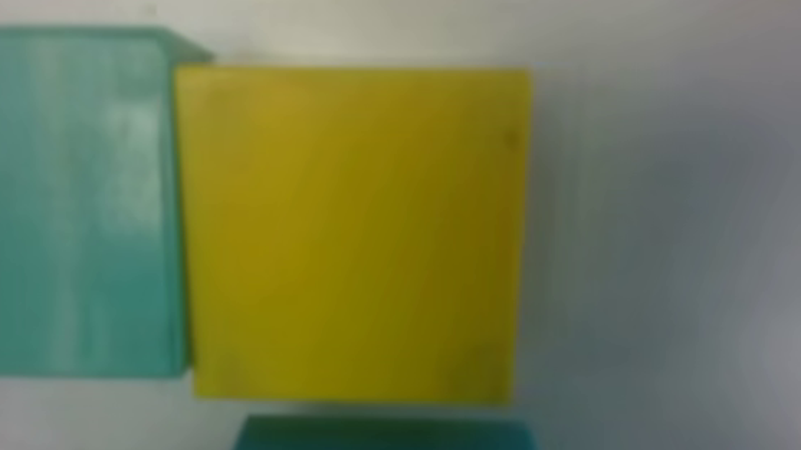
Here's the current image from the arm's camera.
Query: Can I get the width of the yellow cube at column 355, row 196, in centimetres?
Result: 3.8 cm
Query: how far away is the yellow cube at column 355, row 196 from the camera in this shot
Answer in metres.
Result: 0.098 m
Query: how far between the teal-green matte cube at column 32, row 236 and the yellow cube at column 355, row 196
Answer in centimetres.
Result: 3.7 cm
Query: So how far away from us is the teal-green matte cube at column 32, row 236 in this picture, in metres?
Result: 0.099 m
